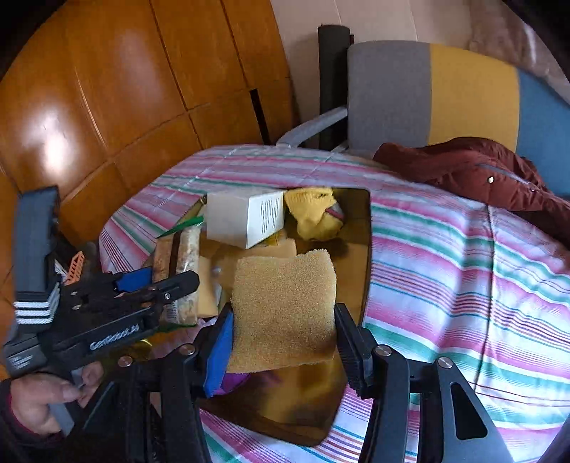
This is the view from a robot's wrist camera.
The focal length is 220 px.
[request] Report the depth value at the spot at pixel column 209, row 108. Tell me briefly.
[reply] Looks like 814 mm.
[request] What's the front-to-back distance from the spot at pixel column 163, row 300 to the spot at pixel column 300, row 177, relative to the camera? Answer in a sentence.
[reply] My estimate is 276 mm.
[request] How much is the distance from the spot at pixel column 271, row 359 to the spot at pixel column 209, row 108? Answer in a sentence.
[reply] It comes to 1056 mm.
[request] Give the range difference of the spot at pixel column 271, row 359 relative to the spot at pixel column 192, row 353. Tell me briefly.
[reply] Just about 26 mm.
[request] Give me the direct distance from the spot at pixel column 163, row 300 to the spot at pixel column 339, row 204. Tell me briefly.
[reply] Close to 237 mm.
